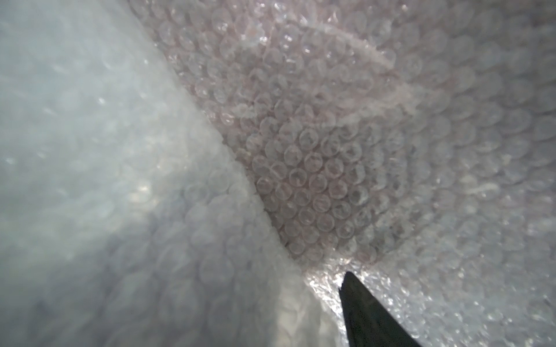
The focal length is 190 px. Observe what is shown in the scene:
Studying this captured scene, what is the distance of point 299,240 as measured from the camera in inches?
4.34

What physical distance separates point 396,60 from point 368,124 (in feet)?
0.085

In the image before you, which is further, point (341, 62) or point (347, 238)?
point (347, 238)

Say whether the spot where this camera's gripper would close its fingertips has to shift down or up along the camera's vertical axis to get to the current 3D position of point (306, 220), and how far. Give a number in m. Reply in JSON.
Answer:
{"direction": "up", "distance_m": 0.025}

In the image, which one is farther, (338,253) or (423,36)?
(338,253)

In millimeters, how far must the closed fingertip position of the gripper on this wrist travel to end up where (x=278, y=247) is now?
17

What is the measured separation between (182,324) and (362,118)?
9.8cm

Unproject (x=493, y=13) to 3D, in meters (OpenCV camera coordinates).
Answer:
(0.083, -0.056, 0.073)

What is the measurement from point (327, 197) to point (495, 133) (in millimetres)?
74

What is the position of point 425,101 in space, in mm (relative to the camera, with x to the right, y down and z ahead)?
(65, -28, 83)

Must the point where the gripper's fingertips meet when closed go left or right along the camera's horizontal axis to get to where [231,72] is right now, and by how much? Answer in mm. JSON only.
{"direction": "left", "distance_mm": 20}

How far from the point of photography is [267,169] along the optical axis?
102mm

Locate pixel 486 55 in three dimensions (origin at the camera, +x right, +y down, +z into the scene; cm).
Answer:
(8.4, -4.2, 7.7)

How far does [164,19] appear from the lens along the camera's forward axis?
9.0 cm

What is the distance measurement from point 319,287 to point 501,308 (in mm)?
91

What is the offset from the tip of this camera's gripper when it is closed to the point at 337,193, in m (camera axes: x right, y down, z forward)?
(0.032, -0.040, 0.004)

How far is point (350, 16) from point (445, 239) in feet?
0.350

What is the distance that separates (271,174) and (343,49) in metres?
0.062

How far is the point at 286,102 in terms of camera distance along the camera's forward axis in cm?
9.2

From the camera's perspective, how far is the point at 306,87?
0.292ft

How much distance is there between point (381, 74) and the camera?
0.274ft

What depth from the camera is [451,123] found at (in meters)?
0.084

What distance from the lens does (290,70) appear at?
0.088m

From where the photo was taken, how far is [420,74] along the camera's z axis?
0.081 m
